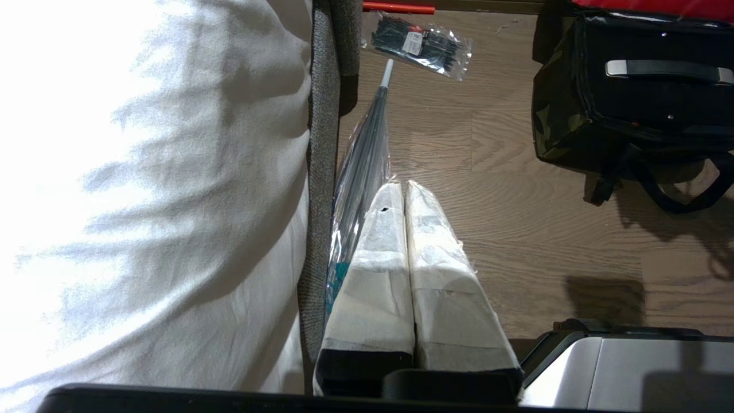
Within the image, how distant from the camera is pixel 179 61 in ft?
0.537

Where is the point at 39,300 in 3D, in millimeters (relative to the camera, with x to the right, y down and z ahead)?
(-111, 30, 125)

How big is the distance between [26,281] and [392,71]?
741 mm

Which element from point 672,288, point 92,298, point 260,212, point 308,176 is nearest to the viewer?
point 92,298

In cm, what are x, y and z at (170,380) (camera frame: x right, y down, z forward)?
(-8.5, 7.3, 15.9)

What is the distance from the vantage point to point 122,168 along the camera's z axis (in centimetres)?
14.5

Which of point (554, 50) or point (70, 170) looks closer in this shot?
point (70, 170)

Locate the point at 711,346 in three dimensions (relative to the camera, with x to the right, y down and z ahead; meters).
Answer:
(0.382, 0.149, 0.404)

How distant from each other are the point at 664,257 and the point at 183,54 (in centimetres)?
84.2

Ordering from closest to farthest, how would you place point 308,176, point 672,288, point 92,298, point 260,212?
point 92,298
point 260,212
point 308,176
point 672,288

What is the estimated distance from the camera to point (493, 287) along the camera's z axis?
2.234 feet

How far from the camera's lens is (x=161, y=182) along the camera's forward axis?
0.156 metres

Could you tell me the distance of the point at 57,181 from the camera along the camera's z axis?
13.2cm

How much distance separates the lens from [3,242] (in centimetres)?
12.3

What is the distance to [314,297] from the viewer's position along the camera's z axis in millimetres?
450

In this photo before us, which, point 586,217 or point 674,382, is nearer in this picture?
point 674,382

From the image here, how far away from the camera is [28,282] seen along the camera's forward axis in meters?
0.124

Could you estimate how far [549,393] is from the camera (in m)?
0.401

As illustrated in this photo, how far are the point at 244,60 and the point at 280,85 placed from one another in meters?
0.067

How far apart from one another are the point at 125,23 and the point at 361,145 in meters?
0.585

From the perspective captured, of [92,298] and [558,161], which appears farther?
[558,161]

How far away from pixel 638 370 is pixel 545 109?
1.568 feet

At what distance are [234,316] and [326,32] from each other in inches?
14.67
